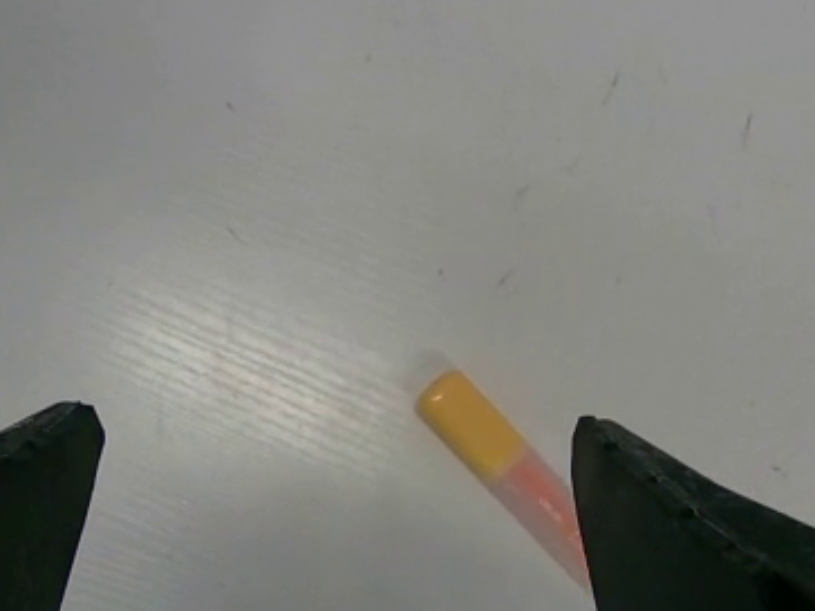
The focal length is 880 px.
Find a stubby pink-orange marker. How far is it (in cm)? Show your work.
Pixel: (462, 415)
Endpoints: (495, 497), (539, 456)
Size in the image = √((539 − 495)² + (497 − 456)²) = 60 px
Physical size ≈ 2.4 cm
Depth = focal length × physical size ÷ size in the image = 880 × 2.4 ÷ 60 = 35.2 cm
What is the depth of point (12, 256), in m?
0.36
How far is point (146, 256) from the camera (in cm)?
36.5
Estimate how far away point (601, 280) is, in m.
0.38
